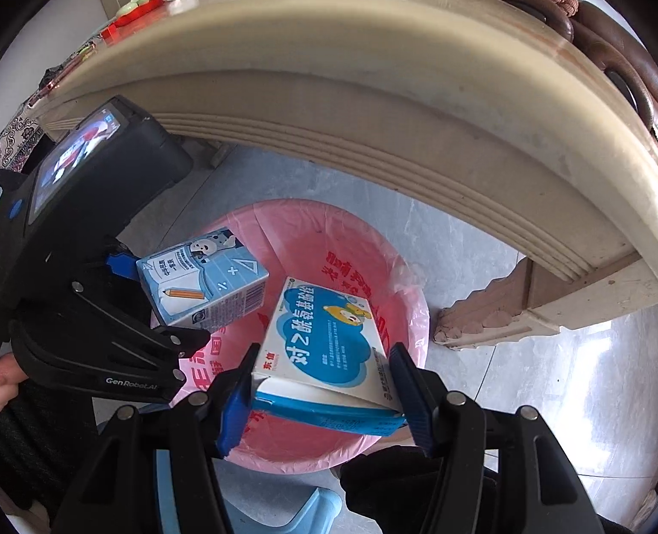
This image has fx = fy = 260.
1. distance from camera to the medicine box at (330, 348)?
110 millimetres.
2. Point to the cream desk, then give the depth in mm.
(373, 100), 100 millimetres
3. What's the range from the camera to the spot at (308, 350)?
105 millimetres.
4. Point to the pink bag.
(373, 267)
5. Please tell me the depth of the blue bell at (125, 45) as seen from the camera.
Not in the image.
